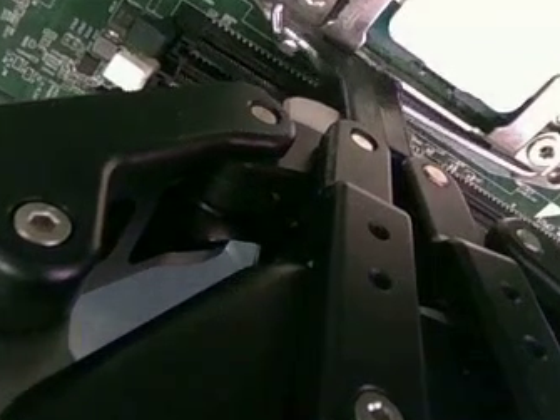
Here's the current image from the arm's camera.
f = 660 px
Of point (152, 191) and point (407, 379), the lower depth value goes to point (407, 379).
From where the picture was taken, point (559, 84) is about 148 mm away.
Measured point to point, point (537, 19) and point (407, 379) are 98 mm apart.
Of point (440, 176) and point (473, 89), the shallower in depth is point (440, 176).
The actual distance between point (440, 176) and point (447, 5) is close to 38 mm.
The range from the camera to point (447, 5) is 136 mm.
Point (152, 191) lies at a distance from point (559, 84) of about 101 mm.
